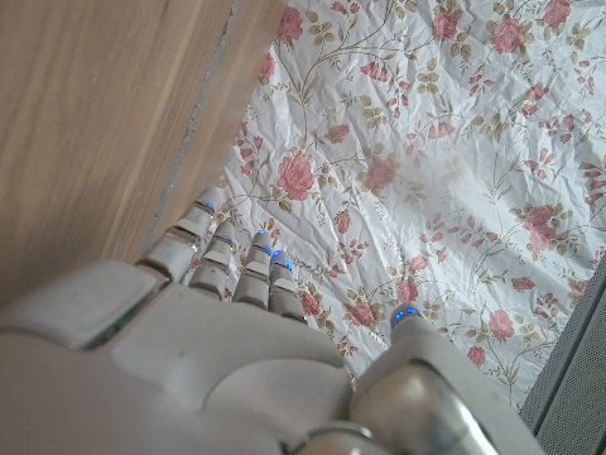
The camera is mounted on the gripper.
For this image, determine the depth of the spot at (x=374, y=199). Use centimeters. Estimated at 60.8 cm.
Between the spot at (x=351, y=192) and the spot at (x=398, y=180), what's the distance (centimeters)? About 9.8 cm.
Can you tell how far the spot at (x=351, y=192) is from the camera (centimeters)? Looks like 60.1 cm.
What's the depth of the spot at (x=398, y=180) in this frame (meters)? Approximately 0.606 m.
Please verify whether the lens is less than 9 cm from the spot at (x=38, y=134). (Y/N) N.
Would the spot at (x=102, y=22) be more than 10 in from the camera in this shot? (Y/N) N.
